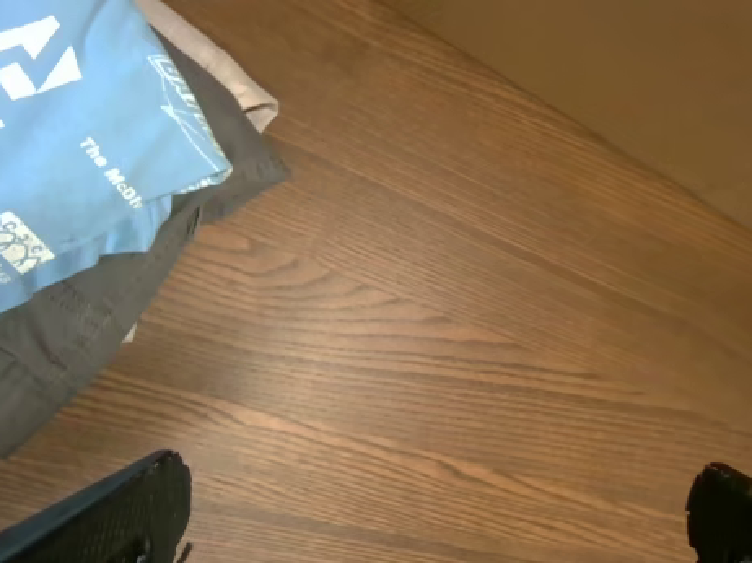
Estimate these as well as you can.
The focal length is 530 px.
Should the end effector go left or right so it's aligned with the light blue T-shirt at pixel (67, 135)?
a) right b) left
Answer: b
